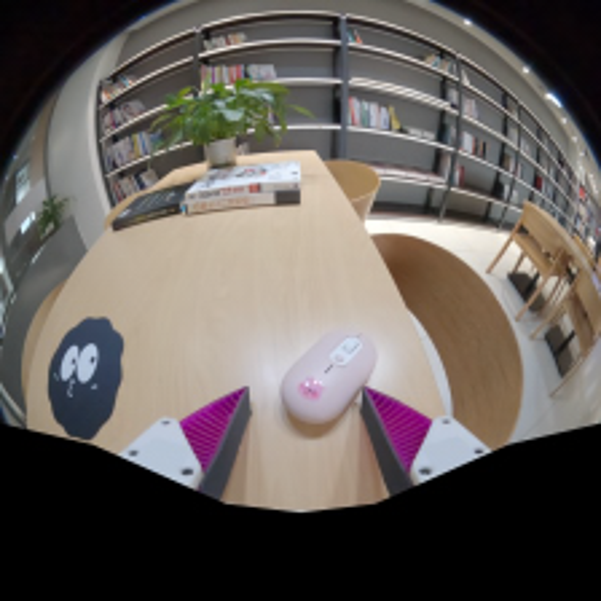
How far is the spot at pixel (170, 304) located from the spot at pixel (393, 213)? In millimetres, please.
roughly 2237 mm
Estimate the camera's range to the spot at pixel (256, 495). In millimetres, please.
About 138 mm.
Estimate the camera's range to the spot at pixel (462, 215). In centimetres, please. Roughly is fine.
About 219 cm from the camera.
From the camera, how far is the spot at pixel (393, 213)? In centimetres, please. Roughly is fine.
Around 206 cm.
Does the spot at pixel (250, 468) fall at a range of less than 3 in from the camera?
no
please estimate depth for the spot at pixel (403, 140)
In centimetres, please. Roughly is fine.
173 cm.
